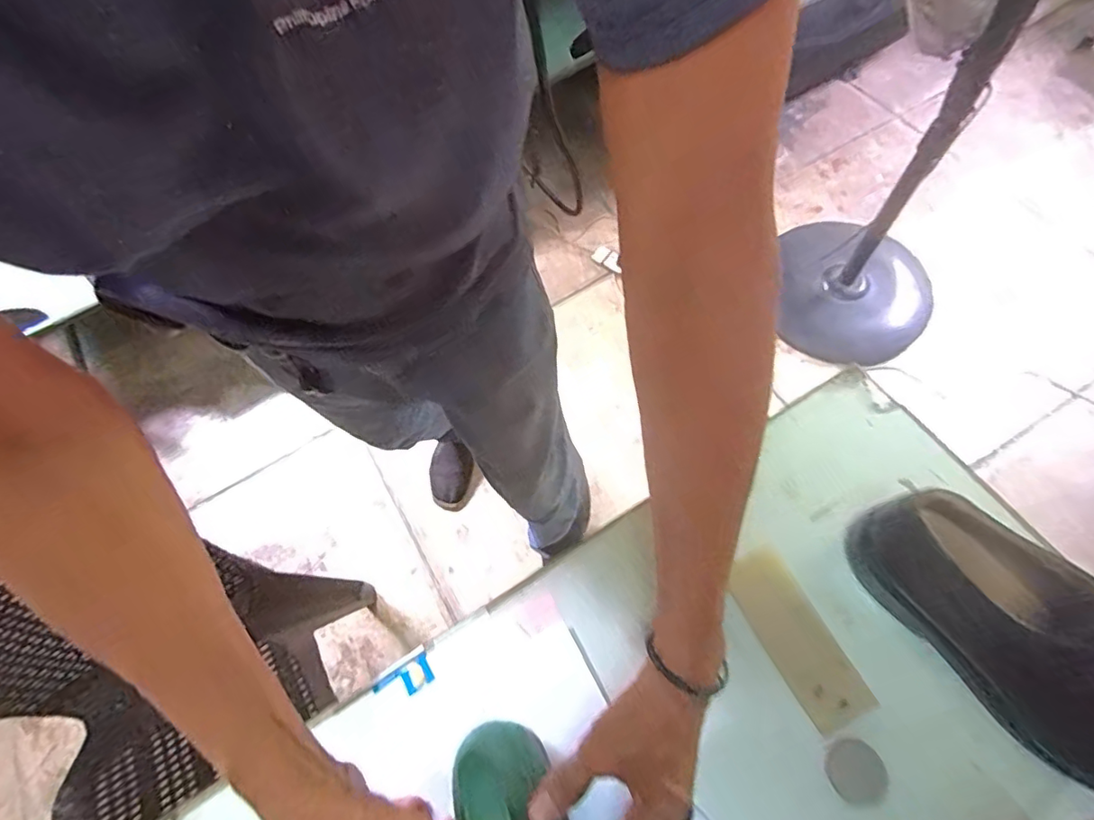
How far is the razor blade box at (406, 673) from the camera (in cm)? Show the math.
Endpoints: (372, 692), (428, 661)
Physical size ≈ 5.3 cm
Apparent size = sqrt((428 - 372)^2 + (692 - 661)^2) = 64 px
Focal length ≈ 550 px
Distance from the camera = focal length * physical size / apparent size = 550 * 5.3 / 64 = 45.5 cm
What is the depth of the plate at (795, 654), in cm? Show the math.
Endpoints: (742, 556), (852, 722)
Physical size ≈ 15.9 cm
Apparent size = sqrt((852 - 742)^2 + (722 - 556)^2) = 199 px
Distance from the camera = focal length * physical size / apparent size = 550 * 15.9 / 199 = 43.9 cm
